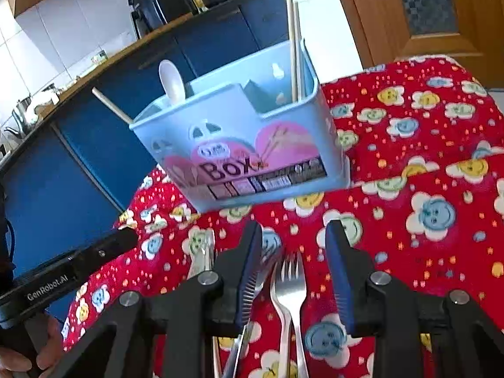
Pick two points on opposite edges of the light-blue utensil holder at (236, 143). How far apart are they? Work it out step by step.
Actual span ~ 14.2 cm
Edges: (211, 72), (263, 202)
Apparent span = sqrt((263 - 211)**2 + (202 - 72)**2) = 140 px
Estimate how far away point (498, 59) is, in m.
0.962
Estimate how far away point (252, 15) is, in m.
1.048
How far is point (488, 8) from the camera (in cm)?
83.2
